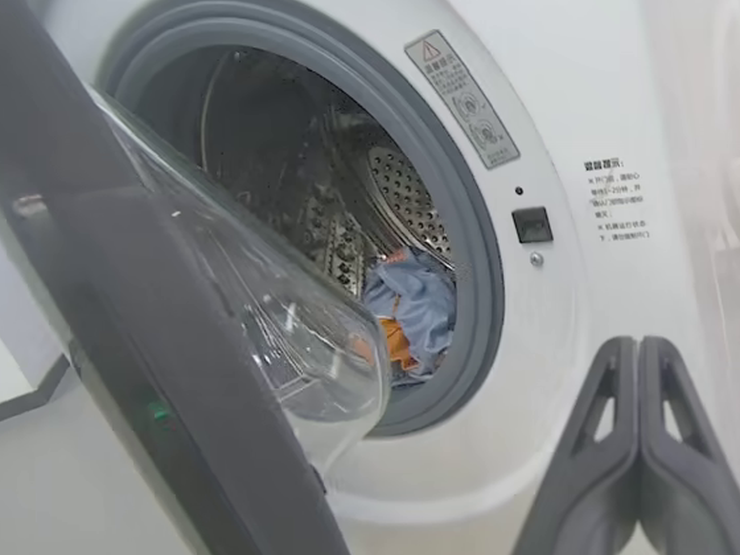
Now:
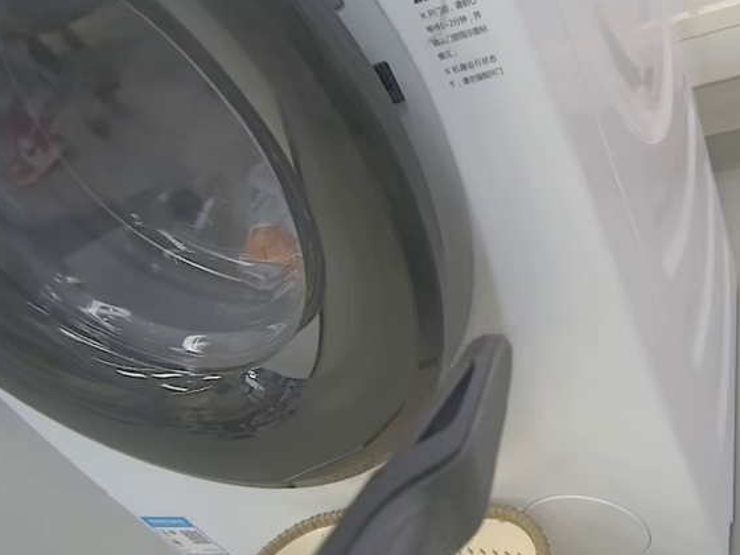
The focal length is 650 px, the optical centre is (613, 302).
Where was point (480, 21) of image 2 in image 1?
[638, 192]
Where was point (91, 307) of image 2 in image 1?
hidden
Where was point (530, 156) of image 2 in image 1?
[657, 306]
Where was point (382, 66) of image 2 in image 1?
[540, 210]
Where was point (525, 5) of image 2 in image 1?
[679, 183]
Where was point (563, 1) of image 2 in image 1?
[704, 175]
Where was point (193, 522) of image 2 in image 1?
out of view
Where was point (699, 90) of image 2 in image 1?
out of view
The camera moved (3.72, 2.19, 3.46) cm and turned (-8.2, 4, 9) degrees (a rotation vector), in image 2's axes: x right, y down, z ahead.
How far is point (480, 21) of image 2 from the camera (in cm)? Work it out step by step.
Match in image 1: (638, 192)
Lens distortion: small
Corrected for the turn = (638, 192) rotated by (8.2, -4, -9) degrees = (567, 94)
Shift in x = 567 − 480 = 87 px
Pixels from centre = 567 − 613 = -46 px
Depth = (focal length × move right − pixels from centre × move ahead) / shift = (650 × 3.72 − (-46) × 3.46) / 87 = (2418 − (-159.16)) / 87 = 2577.16 / 87 = 29.6 cm
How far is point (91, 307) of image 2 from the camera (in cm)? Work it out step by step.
Match in image 1: hidden, so can't triangulate
Estimated depth ≈ 47.7 cm
